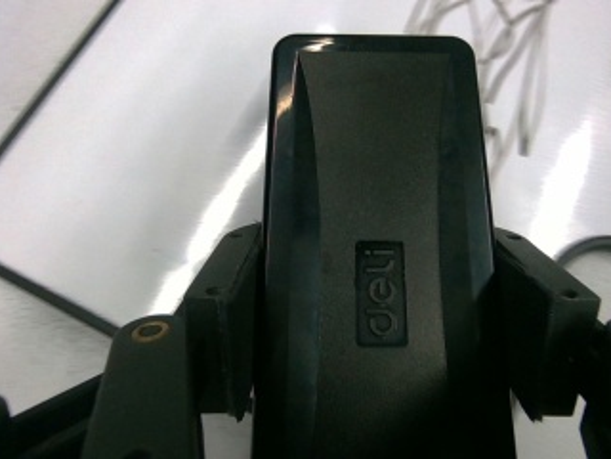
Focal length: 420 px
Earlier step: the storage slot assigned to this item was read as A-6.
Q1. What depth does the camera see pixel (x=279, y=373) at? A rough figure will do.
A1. From the viewpoint of this photo, pixel (x=279, y=373) is 7 cm away.

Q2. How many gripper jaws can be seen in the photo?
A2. Two

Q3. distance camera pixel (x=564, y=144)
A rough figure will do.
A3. The image puts pixel (x=564, y=144) at a depth of 12 cm.

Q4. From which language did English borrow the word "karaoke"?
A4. English borrowed "karaoke" from Japanese.

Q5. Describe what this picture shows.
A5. A black gripper grasps a dark block marked "deli" above a shiny, pale surface with dark cables or lines and some thin bent wire-like strands in the background.

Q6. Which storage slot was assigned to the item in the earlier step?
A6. The assigned storage slot was A-6.

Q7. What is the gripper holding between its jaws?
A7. A black, block-shaped eraser

